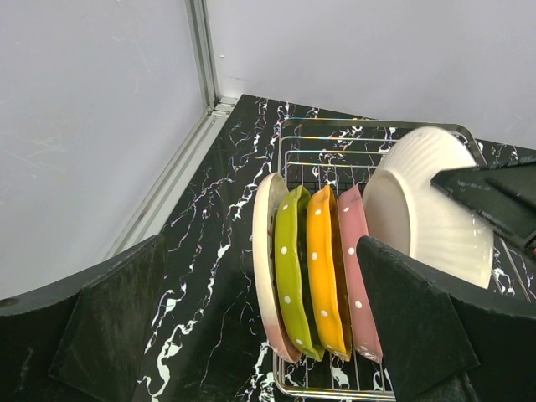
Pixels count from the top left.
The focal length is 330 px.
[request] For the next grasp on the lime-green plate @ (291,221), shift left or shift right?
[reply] right
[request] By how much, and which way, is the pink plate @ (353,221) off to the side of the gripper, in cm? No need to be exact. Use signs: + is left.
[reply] -8
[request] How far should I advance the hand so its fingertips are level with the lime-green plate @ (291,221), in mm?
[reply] 106
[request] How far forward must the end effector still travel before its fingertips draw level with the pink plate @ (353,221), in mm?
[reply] 107
